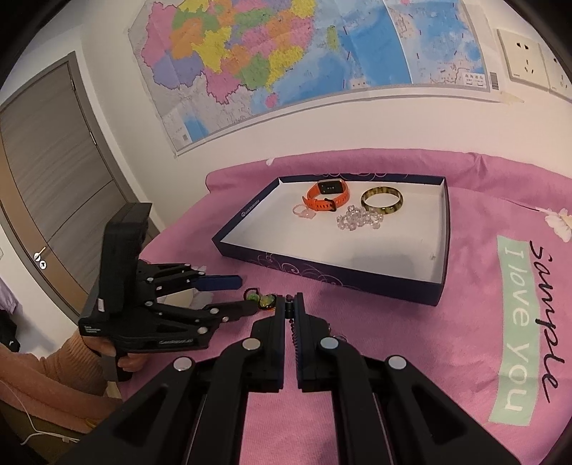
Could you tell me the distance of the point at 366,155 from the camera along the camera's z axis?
1.145 feet

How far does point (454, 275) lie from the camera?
166 mm

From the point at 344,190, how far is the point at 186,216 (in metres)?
0.403

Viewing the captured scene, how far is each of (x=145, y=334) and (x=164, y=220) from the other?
4.568ft

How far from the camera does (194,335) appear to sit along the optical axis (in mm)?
147

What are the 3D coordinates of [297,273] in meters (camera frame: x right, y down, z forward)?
(0.012, 0.028, 0.240)

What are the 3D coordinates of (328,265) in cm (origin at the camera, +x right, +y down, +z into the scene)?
(3.8, 1.6, 19.8)

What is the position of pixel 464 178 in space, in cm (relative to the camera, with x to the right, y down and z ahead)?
(28.6, -11.2, 25.5)

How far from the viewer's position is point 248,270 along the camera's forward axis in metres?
0.281

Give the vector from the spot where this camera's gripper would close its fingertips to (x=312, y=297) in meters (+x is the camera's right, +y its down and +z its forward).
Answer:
(0.025, 0.013, 0.086)

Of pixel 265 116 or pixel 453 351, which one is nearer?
pixel 453 351

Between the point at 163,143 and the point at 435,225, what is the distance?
0.909 metres

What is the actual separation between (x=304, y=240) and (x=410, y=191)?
6.79 inches

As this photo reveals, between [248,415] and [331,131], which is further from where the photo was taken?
[331,131]

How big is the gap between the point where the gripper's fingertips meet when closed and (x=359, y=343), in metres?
0.079

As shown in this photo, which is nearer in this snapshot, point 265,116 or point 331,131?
point 331,131

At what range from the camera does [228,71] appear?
0.365 metres

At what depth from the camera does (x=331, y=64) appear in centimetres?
26.9

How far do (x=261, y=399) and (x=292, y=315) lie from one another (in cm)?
10.0

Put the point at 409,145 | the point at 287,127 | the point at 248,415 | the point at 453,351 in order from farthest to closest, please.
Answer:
the point at 287,127
the point at 409,145
the point at 248,415
the point at 453,351

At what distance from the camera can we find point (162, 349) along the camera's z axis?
13.7 cm

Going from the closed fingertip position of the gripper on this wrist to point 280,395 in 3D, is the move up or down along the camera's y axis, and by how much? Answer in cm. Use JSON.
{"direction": "down", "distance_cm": 8.2}

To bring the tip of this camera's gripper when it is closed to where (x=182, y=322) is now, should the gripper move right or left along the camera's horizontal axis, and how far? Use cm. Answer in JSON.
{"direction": "left", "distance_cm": 9.0}

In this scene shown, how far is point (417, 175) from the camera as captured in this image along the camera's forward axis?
0.839 feet

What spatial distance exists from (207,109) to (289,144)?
0.267 metres

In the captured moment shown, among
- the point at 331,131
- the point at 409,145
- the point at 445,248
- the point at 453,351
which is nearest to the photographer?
the point at 453,351

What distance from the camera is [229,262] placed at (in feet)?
1.016
